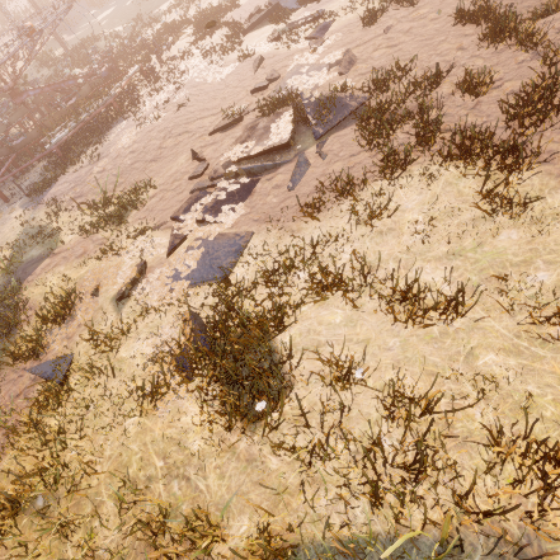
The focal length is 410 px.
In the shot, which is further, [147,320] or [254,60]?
[254,60]

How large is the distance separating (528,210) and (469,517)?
473 centimetres

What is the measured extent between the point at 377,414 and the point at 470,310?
2087mm

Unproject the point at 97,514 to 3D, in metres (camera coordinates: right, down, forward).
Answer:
(-2.44, 3.14, 5.10)

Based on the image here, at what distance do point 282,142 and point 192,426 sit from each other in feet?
23.6

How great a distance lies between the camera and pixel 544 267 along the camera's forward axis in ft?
19.1

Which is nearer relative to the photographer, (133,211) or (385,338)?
(385,338)

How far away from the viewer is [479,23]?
10749mm

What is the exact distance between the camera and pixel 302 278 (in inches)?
291

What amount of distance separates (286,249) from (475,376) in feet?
13.1

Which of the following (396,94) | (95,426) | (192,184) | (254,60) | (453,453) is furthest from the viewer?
(254,60)

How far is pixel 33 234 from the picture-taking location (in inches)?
507

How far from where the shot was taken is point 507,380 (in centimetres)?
496

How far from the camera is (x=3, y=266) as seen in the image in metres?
12.2

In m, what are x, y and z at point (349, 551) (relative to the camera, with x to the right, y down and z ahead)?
(0.67, 2.63, 3.86)

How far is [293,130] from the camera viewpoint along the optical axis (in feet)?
35.2

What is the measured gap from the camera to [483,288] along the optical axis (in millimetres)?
5932

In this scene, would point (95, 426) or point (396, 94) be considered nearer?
point (95, 426)

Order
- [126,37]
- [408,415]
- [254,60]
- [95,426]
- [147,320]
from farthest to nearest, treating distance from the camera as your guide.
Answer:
[126,37] → [254,60] → [147,320] → [95,426] → [408,415]

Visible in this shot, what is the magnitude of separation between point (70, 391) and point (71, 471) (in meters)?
1.94

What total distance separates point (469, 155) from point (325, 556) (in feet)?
22.8

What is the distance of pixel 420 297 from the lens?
6.14 meters

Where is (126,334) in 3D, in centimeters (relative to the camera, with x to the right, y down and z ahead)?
(-294, 105, 749)
